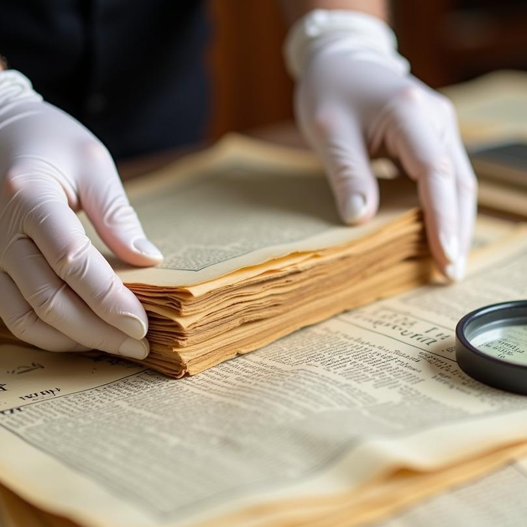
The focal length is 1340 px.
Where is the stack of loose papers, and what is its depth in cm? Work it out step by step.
Pixel: (259, 253)
Endpoints: (120, 274), (422, 226)
Apparent size = sqrt((422 - 120)^2 + (274 - 226)^2) = 306 px
True size: about 18.4 cm
Distance = focal length * true size / apparent size = 1340 * 18.4 / 306 = 80.6 cm
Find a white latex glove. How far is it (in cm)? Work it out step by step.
Pixel: (377, 117)
Endpoints: (305, 17), (467, 253)
Apparent size = sqrt((467 - 305)^2 + (253 - 17)^2) = 286 px
True size: about 19.4 cm
Distance = focal length * true size / apparent size = 1340 * 19.4 / 286 = 90.9 cm
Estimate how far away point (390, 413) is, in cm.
67.2
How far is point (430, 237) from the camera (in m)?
0.84
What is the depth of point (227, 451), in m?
0.65
